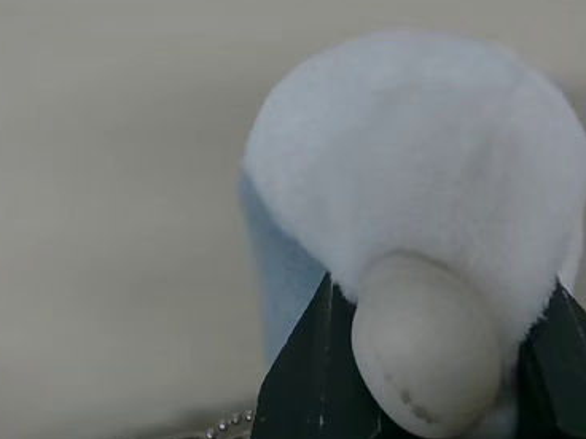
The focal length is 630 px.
### I want to know how far the point at (332,129) is from the point at (352,417). Measure in cm. Roughly is fine.
Roughly 3 centimetres.

### Distance of the point at (352,417) from the lens? Measure in cm. Roughly is fine.
Roughly 6 centimetres.

### I'd like the distance from the camera to the point at (491,215). Measure in cm. Roughly is fine.
Roughly 7 centimetres.

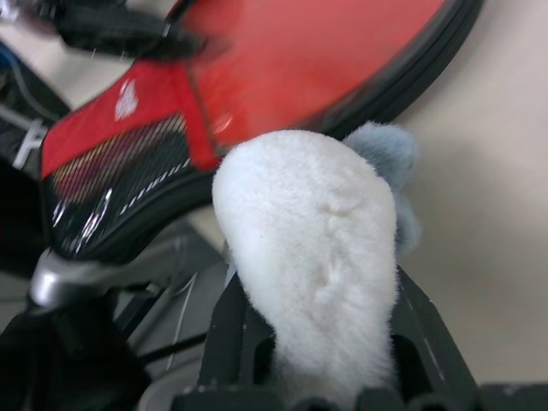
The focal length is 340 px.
### I want to know how far the point at (135,278) is from the point at (147,31). Measure in cm. Roughly is fine.
Roughly 33 centimetres.

### Distance of the point at (150,34) from the lens? Measure in cm. Roughly is fine.
Roughly 16 centimetres.

### I'd like the distance from the camera to the point at (147,31). Measure in cm. Roughly is fine.
Roughly 16 centimetres.

